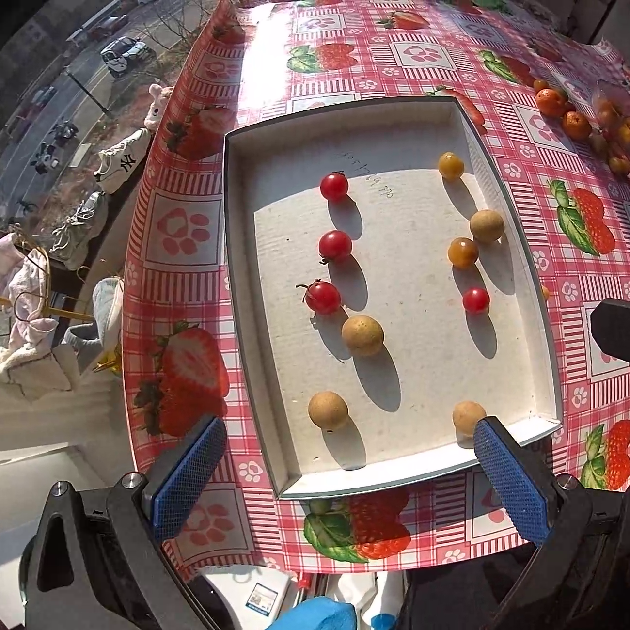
> Jaw opening for the red cherry tomato located at <322, 296>? (in mm) Reply in plain English.
The true width of the red cherry tomato located at <322, 296> is 22 millimetres.
